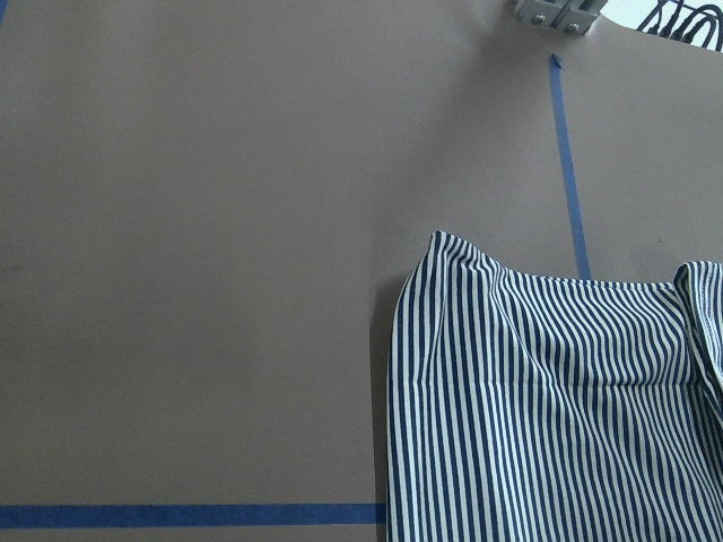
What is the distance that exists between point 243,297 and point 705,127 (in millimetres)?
425

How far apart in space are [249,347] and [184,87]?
17.7 centimetres

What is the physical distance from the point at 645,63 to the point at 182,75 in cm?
39.4

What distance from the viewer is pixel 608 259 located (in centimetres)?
38.1

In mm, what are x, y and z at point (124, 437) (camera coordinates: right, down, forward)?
(-119, 82, 263)

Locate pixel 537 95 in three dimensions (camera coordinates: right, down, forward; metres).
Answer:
(0.140, -0.143, 0.419)

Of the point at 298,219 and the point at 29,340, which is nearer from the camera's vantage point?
the point at 29,340

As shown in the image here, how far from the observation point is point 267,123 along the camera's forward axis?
0.35 meters

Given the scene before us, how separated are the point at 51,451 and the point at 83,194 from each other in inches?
5.49

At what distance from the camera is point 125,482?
0.26 metres

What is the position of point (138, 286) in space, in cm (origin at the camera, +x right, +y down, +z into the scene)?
(-12.3, 0.7, 29.0)

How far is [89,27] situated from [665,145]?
444mm

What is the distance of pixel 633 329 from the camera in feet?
1.17

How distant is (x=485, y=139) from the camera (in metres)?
0.39

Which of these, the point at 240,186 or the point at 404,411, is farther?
the point at 240,186

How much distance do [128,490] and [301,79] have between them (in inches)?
10.82

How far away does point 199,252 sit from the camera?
1.002 ft

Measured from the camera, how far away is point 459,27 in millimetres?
423

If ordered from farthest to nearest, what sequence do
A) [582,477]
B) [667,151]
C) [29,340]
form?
1. [667,151]
2. [582,477]
3. [29,340]

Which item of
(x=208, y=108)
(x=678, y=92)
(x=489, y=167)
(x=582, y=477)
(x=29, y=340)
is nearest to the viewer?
(x=29, y=340)

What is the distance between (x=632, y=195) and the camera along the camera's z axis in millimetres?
408

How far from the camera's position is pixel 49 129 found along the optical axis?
308 mm

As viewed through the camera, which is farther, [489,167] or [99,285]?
[489,167]
